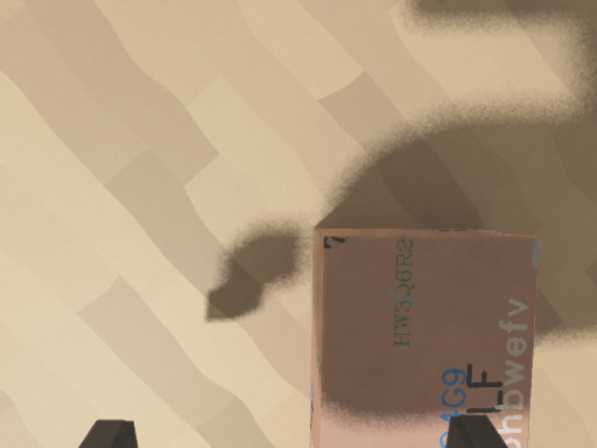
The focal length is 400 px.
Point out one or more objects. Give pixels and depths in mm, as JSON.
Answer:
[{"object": "box", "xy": [420, 335], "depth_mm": 111}]

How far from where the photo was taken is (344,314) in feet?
0.357

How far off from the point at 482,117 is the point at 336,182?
5.5 cm

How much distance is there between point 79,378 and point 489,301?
13.1 cm

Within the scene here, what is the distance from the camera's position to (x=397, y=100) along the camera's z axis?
133mm

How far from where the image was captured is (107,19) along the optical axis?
0.123m

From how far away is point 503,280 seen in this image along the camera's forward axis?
0.367ft

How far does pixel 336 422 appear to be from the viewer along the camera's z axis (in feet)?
0.364

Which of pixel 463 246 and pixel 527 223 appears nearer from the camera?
pixel 463 246

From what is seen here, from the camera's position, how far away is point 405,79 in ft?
0.434

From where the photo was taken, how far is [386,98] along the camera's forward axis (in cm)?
13.2

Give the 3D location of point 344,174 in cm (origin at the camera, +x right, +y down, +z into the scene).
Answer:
(1.5, -1.7, 13.3)

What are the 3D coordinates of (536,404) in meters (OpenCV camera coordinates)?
(0.087, 0.066, 0.145)

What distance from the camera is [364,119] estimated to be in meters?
0.132

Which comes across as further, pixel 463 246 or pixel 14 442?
pixel 14 442

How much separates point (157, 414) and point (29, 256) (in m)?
0.067

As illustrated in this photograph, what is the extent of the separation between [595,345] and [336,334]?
0.105 m
